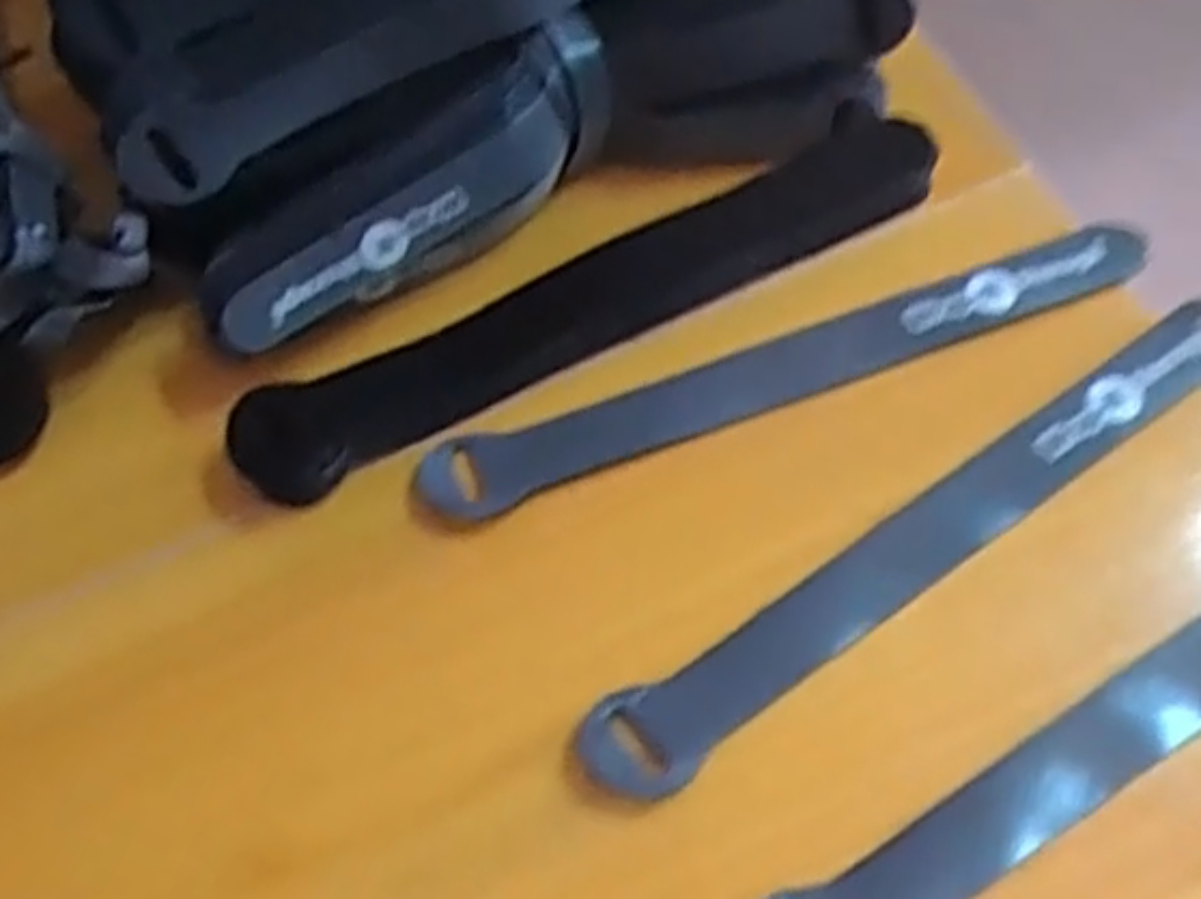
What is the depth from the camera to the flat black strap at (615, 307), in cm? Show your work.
Edge pixels: (238, 469), (926, 132)
True size across the line of sight ≈ 20.3 cm
Apparent size = sqrt((926 - 238)^2 + (469 - 132)^2) = 766 px
Focal length ≈ 1260 px
Depth = focal length * true size / apparent size = 1260 * 20.3 / 766 = 33.4 cm
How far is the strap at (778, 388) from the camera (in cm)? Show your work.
Edge pixels: (421, 494), (1143, 253)
True size across the line of sight ≈ 19.9 cm
Apparent size = sqrt((1143 - 421)^2 + (494 - 253)^2) = 761 px
Depth = focal length * true size / apparent size = 1260 * 19.9 / 761 = 32.9 cm
